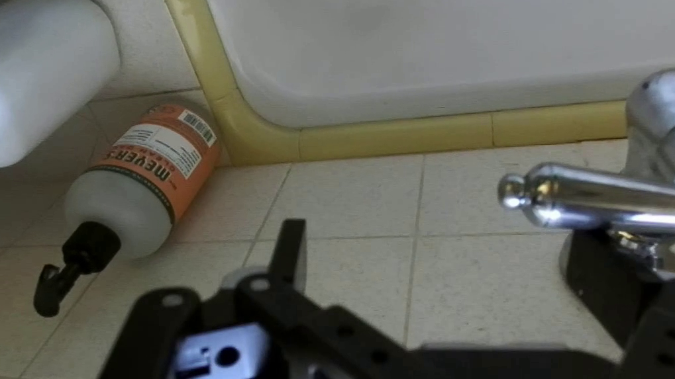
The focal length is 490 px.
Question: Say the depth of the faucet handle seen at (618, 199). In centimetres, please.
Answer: Its depth is about 12.9 cm.

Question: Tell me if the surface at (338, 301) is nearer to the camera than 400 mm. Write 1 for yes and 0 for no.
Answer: 1

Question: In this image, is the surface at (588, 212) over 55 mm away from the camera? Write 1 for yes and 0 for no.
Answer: 1

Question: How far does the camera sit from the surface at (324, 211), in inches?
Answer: Depth: 13.4 in.

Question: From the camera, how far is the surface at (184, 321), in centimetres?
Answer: That's 10.0 cm.

